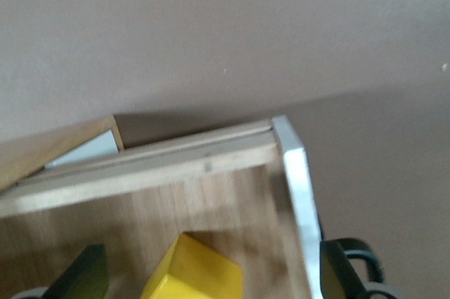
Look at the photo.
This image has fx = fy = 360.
<question>Alignment to the block at (x=185, y=296), two components please: lateral and vertical. [millimetres]</question>
<answer>16 to the left, 39 down</answer>
<question>Robot, how far forward along the tool axis is the block at (x=185, y=296) from your fingertips? [millimetres]</question>
<answer>24</answer>
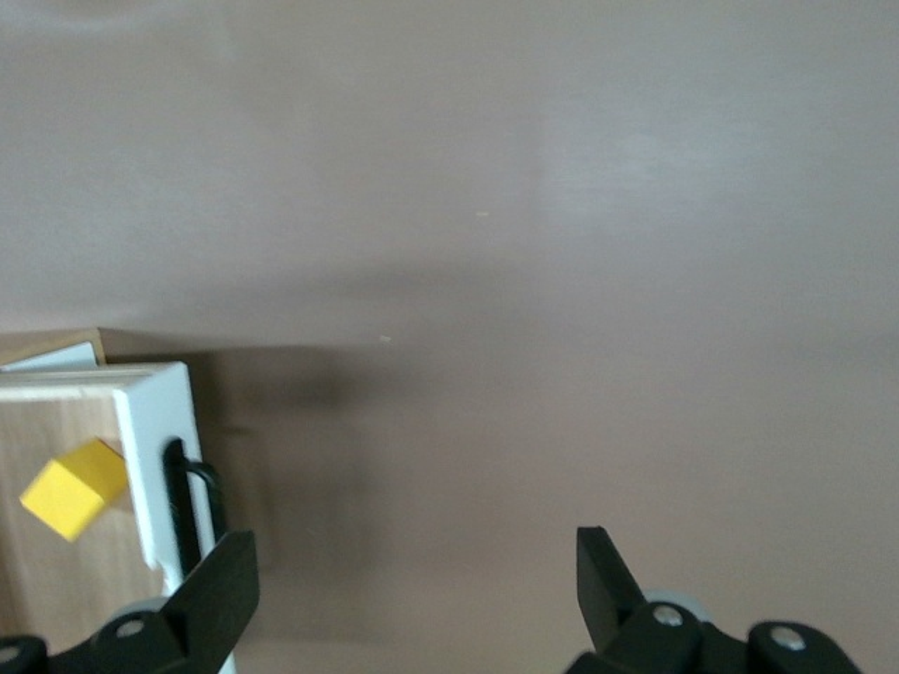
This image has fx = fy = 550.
<question>Robot, how far forward along the tool axis is the open drawer at (x=165, y=421) from your fingertips? [millimetres]</question>
<answer>257</answer>
